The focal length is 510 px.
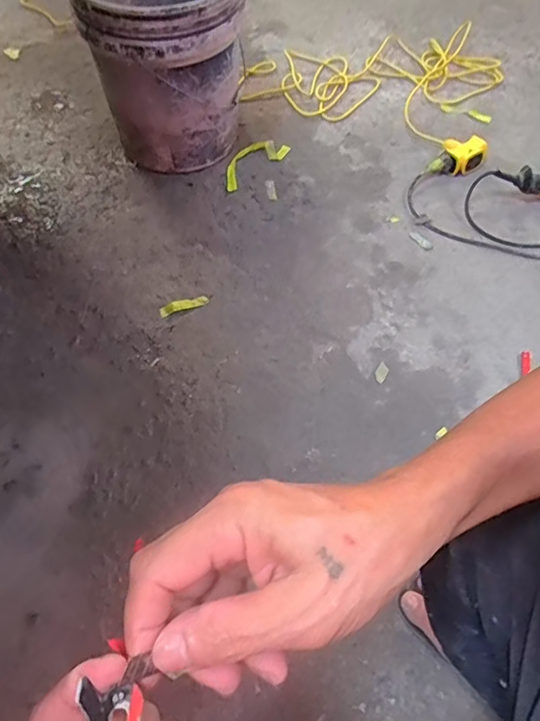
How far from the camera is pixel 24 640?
63.3cm

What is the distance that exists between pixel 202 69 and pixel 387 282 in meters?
0.484

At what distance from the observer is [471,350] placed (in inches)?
33.28

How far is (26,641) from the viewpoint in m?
0.633

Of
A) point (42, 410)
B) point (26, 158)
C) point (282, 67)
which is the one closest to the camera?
point (42, 410)

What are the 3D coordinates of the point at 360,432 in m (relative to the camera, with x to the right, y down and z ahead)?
(0.137, 0.109, 0.777)

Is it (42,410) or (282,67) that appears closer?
(42,410)

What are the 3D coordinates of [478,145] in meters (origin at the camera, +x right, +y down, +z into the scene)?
(0.419, -0.433, 1.034)

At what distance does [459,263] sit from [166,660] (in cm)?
87.2

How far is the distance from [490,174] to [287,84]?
504mm

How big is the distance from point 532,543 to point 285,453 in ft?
1.496

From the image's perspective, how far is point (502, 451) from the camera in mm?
257

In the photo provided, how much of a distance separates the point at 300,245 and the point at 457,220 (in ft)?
0.996

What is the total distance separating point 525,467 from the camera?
10.43 inches

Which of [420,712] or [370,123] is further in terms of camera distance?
[370,123]

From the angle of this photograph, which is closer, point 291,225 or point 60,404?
point 60,404

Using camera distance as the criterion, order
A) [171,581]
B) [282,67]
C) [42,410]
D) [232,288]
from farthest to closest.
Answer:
1. [282,67]
2. [232,288]
3. [42,410]
4. [171,581]

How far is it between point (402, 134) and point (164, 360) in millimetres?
717

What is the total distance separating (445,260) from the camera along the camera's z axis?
0.930 metres

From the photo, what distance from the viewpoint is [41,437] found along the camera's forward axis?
0.771 meters

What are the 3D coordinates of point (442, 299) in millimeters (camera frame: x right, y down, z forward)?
(299, -105, 890)

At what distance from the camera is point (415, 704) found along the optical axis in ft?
1.989

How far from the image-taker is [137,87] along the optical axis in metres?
0.886
